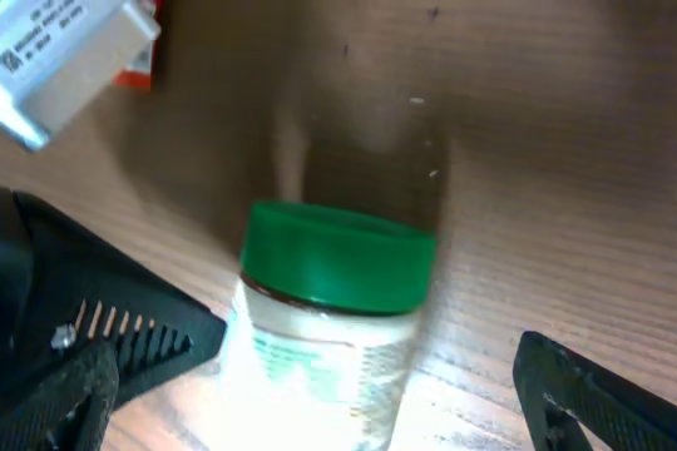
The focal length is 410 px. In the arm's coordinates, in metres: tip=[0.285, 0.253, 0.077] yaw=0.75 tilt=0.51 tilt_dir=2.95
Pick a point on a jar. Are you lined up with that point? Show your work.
Jar: at (331, 288)
Spot straight below the gripper: (335, 340)
Error right in the picture ≈ -0.002 m
Error up in the picture ≈ 0.015 m
Picture right, in the arm's axes = (cos(yaw), sin(yaw)) = (cos(0.75), sin(0.75)) = (0.732, 0.682)
Picture up, in the arm's axes = (-sin(yaw), cos(yaw)) = (-0.682, 0.732)
Move = error right * picture right + error up * picture up = -0.002 * (0.732, 0.682) + 0.015 * (-0.682, 0.732) = (-0.012, 0.010) m
New position = tip + move = (0.285, 0.253) + (-0.012, 0.010) = (0.273, 0.263) m
Distance to move = sqrt((-0.012)^2 + 0.010^2) = 0.016 m
Lined up (within 0.02 m)? 0.016 < 0.02, so yes
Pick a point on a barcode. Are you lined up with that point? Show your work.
Barcode: at (8, 60)
Spot straight below the gripper: (335, 340)
Error right in the picture ≈ -0.050 m
Error up in the picture ≈ 0.066 m
Picture right, in the arm's axes = (cos(yaw), sin(yaw)) = (cos(0.75), sin(0.75)) = (0.732, 0.682)
Picture up, in the arm's axes = (-sin(yaw), cos(yaw)) = (-0.682, 0.732)
Move = error right * picture right + error up * picture up = -0.050 * (0.732, 0.682) + 0.066 * (-0.682, 0.732) = (-0.082, 0.014) m
New position = tip + move = (0.285, 0.253) + (-0.082, 0.014) = (0.203, 0.267) m
Distance to move = sqrt((-0.082)^2 + 0.014^2) = 0.083 m
Lined up (within 0.02 m)? 0.083 >= 0.02, so no
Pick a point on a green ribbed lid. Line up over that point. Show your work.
Green ribbed lid: at (342, 258)
Spot straight below the gripper: (335, 340)
Error right in the picture ≈ 0.002 m
Error up in the picture ≈ 0.024 m
Picture right, in the arm's axes = (cos(yaw), sin(yaw)) = (cos(0.75), sin(0.75)) = (0.732, 0.682)
Picture up, in the arm's axes = (-sin(yaw), cos(yaw)) = (-0.682, 0.732)
Move = error right * picture right + error up * picture up = 0.002 * (0.732, 0.682) + 0.024 * (-0.682, 0.732) = (-0.015, 0.019) m
New position = tip + move = (0.285, 0.253) + (-0.015, 0.019) = (0.270, 0.272) m
Distance to move = sqrt((-0.015)^2 + 0.019^2) = 0.024 m
Lined up to begin with (within 0.02 m)? 0.024 >= 0.02, so no
